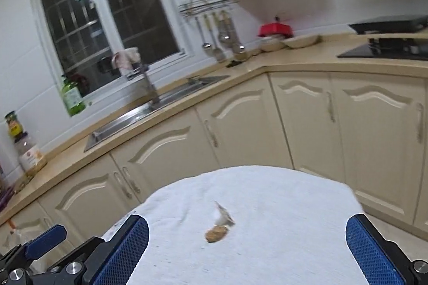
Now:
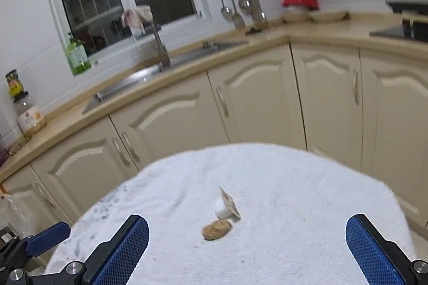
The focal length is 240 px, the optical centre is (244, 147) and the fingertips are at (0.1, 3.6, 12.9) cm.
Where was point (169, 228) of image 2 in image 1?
[178, 237]
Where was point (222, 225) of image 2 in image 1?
[220, 229]
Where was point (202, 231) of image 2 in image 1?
[205, 236]
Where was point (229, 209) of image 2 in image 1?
[225, 217]
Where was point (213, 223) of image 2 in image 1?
[212, 228]
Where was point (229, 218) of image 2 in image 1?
[226, 224]
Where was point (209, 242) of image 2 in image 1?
[211, 244]
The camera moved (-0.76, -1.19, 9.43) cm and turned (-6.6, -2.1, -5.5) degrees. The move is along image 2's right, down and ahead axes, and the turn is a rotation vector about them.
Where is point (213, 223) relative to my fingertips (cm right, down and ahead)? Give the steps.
Same point in image 1: (212, 228)
Lens distortion: too large to triangulate
Depth ≈ 28.8 cm
Right of the camera ≈ -3.9 cm
Down from the camera ≈ 9.5 cm
Offset = (right, down, depth) - fingertips = (-3.9, 9.5, 28.8) - (0.1, 3.6, 12.9) = (-4.0, 5.9, 15.9) cm
Is that point where the fingertips would close? no
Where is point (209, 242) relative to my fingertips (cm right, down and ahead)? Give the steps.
Same point in image 1: (211, 244)
Lens distortion: small
Corrected for the turn = (211, 244) rotated by (6.6, 2.1, 5.5) degrees = (214, 210)
Disparity in y = 210 - 242 = -32 px
Pixels from centre = 210 - 147 = 63 px
Depth = (focal length × move down - pixels from centre × move ahead) / disparity = (240 × (-1.19) - 63 × 9.43) / (-32) = (-285.6 - 594.09) / (-32) = -879.69 / (-32) = 27.5 cm
Right of the camera ≈ -4.2 cm
Down from the camera ≈ 11.7 cm
Offset = (right, down, depth) - fingertips = (-4.2, 11.7, 27.5) - (0.1, 3.6, 12.9) = (-4.3, 8.1, 14.6) cm
Is that point where the fingertips would close? no
